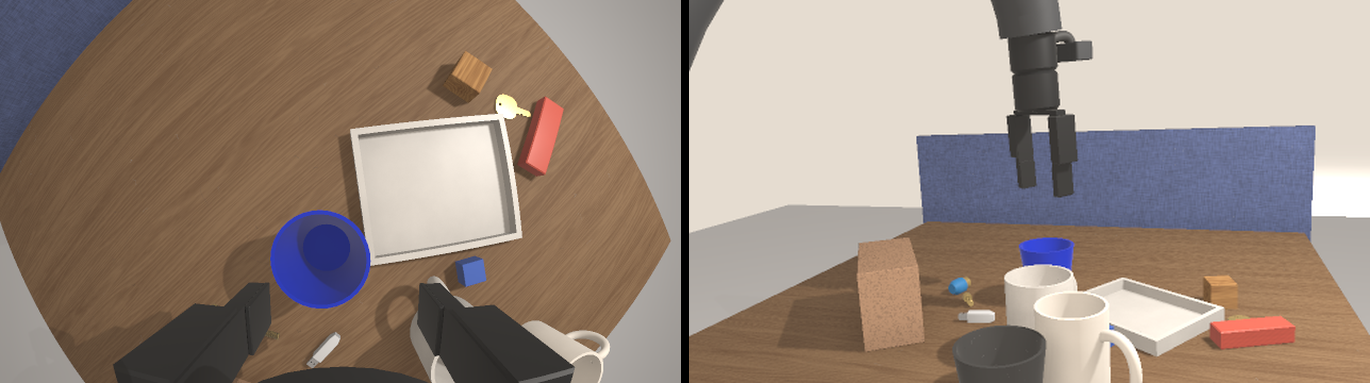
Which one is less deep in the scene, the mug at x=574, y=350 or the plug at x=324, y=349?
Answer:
the mug
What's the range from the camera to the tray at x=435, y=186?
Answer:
12.5 inches
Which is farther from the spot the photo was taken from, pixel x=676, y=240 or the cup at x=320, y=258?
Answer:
pixel x=676, y=240
